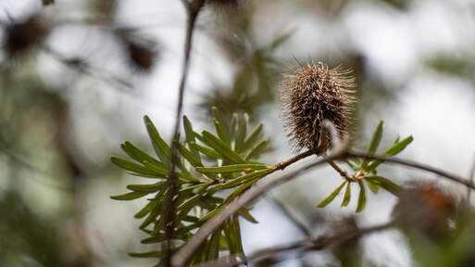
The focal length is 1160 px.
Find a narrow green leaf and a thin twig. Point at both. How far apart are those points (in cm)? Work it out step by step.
Narrow green leaf: at (231, 169), depth ≈ 65.9 cm
Thin twig: at (419, 167), depth ≈ 57.3 cm
Gap across the image ≈ 9.8 cm
Depth gap = 65.9 - 57.3 = 8.6 cm
Straight-line distance = √(gap across the image² + depth gap²) = √(9.8² + 8.6²) = 13.0 cm
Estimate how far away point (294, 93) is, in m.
0.70
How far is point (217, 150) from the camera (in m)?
0.67
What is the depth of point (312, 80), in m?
0.70
